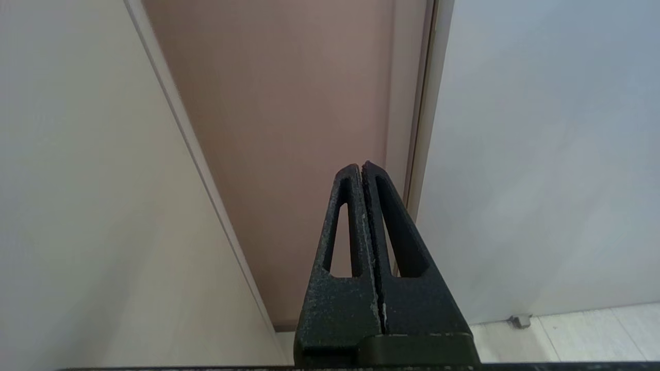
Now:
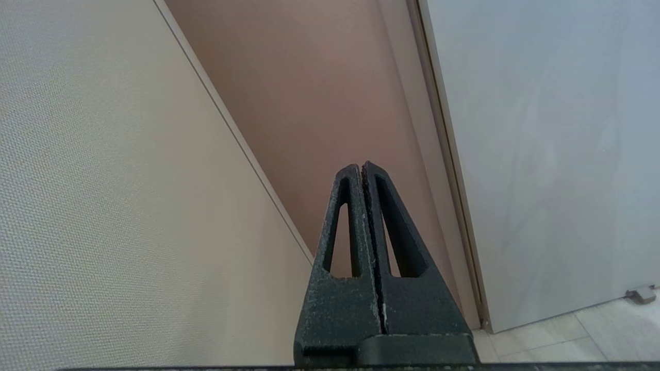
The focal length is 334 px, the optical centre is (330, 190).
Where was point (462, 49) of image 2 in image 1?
[463, 93]
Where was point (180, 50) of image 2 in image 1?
[127, 14]
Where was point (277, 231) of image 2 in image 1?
[217, 242]
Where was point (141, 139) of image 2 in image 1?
[52, 177]
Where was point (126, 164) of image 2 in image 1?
[24, 228]
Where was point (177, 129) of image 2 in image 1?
[110, 144]
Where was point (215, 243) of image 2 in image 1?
[144, 293]
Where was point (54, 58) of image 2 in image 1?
out of view
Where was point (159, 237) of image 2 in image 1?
[67, 322]
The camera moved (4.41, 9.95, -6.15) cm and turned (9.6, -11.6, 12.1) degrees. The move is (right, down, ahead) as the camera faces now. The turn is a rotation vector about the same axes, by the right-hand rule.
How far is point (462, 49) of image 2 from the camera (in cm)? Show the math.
In image 1: (463, 93)
Lens distortion: small
With the camera's turn undone = (463, 93) rotated by (-9.6, 11.6, -12.1) degrees = (521, 110)
Parallax in y = 110 − 49 = 61 px
Pixels from centre = 110 − 190 = -80 px
Depth = (focal length × move down − pixels from centre × move ahead) / parallax = (334 × 9.95 − (-80) × (-6.15)) / 61 = (3323.3 − 492) / 61 = 2831.3 / 61 = 46.4 cm
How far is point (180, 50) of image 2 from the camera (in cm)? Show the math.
In image 1: (127, 14)
Lens distortion: small
With the camera's turn undone = (127, 14) rotated by (-9.6, 11.6, -12.1) degrees = (197, 125)
Parallax in y = 125 − 50 = 75 px
Pixels from centre = 125 − 190 = -65 px
Depth = (focal length × move down − pixels from centre × move ahead) / parallax = (334 × 9.95 − (-65) × (-6.15)) / 75 = (3323.3 − 399.75) / 75 = 2923.55 / 75 = 39.0 cm
